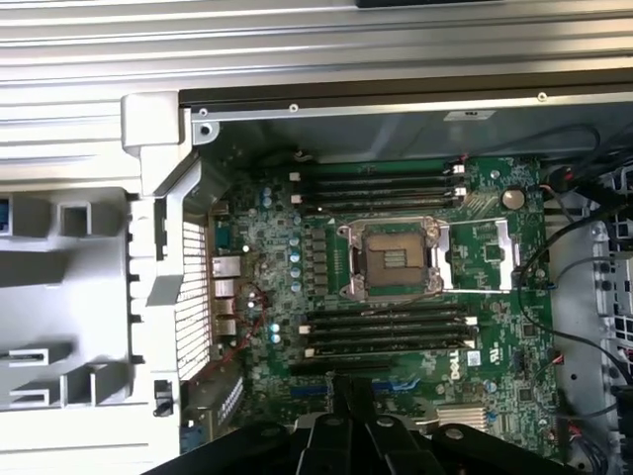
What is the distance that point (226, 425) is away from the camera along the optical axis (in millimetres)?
283

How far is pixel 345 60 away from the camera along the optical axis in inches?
15.40

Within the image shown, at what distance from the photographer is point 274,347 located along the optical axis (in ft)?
1.170

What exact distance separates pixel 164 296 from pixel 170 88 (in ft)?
0.858

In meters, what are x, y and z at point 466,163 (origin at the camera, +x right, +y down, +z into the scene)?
(0.141, -0.073, 0.364)

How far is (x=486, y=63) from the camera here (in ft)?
1.280

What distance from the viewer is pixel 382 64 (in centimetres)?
39.1

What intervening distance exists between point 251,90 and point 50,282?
0.940 ft

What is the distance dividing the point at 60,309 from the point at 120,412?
11.5cm

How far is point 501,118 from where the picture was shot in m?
0.253

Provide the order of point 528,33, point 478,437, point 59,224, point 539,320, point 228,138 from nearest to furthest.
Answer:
point 478,437, point 228,138, point 59,224, point 539,320, point 528,33

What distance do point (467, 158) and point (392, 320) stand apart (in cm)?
16.5

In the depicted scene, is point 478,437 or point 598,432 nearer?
point 478,437

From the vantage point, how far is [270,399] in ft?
1.165

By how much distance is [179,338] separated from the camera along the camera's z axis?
8.56 inches

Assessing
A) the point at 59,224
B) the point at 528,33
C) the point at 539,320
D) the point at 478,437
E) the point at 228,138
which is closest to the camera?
the point at 478,437

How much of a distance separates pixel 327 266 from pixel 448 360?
14.1cm

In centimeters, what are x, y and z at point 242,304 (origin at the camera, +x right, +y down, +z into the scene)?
(-6.6, 5.6, 35.2)

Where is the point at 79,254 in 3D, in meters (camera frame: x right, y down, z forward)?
(-0.230, 0.012, 0.376)

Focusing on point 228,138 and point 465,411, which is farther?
point 465,411

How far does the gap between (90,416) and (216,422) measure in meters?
0.194

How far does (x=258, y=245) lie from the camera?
0.361 metres

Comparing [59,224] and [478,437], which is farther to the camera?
[59,224]
